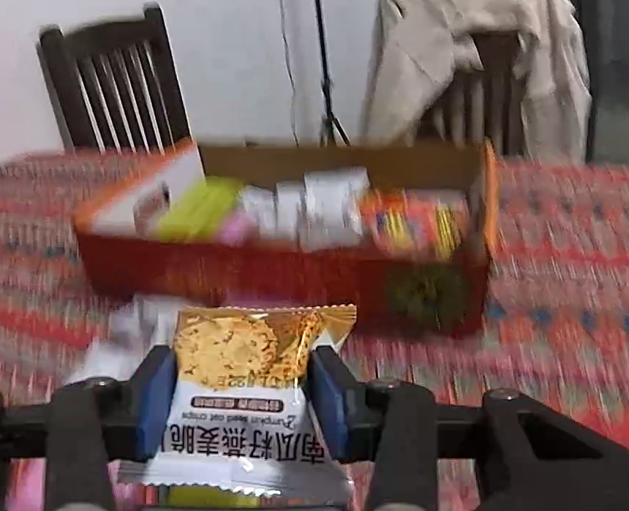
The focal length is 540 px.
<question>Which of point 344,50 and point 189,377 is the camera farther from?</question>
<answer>point 344,50</answer>
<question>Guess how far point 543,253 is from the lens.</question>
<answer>around 44.8 cm</answer>
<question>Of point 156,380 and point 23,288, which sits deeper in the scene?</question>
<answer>point 23,288</answer>
